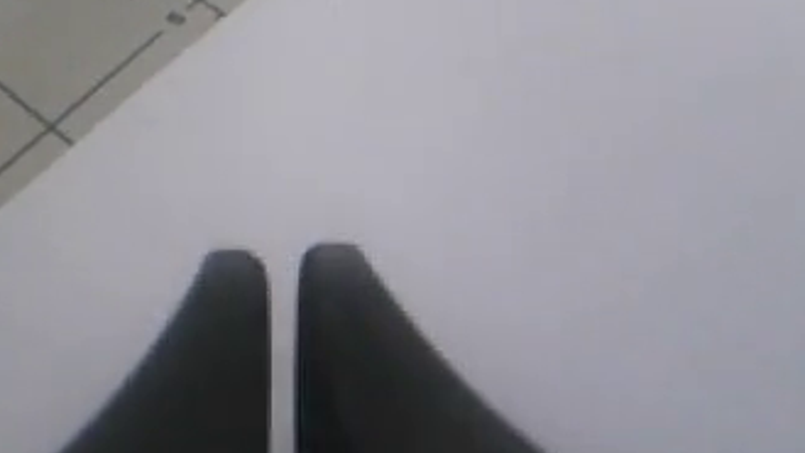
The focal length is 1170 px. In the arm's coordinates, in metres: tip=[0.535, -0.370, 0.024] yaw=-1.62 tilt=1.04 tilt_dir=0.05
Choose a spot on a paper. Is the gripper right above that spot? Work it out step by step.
Paper: at (691, 133)
Spot straight below the gripper: (291, 417)
Error right in the picture ≈ 0.051 m
Error up in the picture ≈ 0.035 m
Picture right, in the arm's axes = (cos(yaw), sin(yaw)) = (cos(-1.62), sin(-1.62)) = (-0.049, -0.999)
Picture up, in the arm's axes = (-sin(yaw), cos(yaw)) = (0.999, -0.049)
Move = error right · picture right + error up · picture up = 0.051 · (-0.049, -0.999) + 0.035 · (0.999, -0.049) = (0.032, -0.053) m
Target = tip + move = (0.535, -0.370) + (0.032, -0.053) = (0.567, -0.423) m
Length of the move = √(0.032² + (-0.053)²) = 0.062 m
Lined up (within 0.02 m)? 0.062 ≥ 0.02, so no
